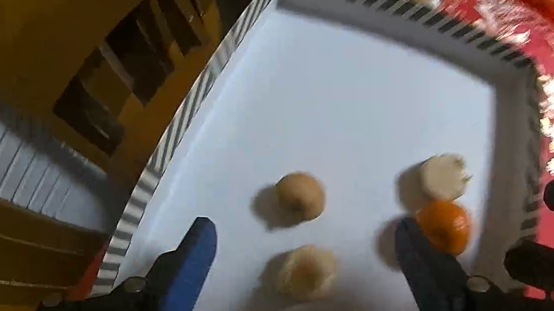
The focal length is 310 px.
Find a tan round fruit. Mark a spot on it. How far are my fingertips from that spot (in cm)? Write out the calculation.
Where the fingertips would meet: pixel (305, 220), depth ~ 13.1 cm
Tan round fruit: pixel (300, 203), depth ~ 15.8 cm
Forward = object depth - fingertip depth = 15.8 - 13.1 = 2.7 cm
Right of the fingertips ~ -0.2 cm
Down from the fingertips ~ -0.2 cm
Straight-line distance = sqrt(forward**2 + right**2 + down**2) = sqrt(2.7**2 + (-0.2)**2 + (-0.2)**2) = 2.7 cm
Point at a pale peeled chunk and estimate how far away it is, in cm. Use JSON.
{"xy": [432, 181], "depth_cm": 16.8}
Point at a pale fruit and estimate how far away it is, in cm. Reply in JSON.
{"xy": [306, 272], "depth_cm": 14.9}
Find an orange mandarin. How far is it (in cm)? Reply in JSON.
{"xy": [443, 226], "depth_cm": 14.8}
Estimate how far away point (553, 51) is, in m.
0.247
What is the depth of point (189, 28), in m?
0.590
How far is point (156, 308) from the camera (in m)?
0.066
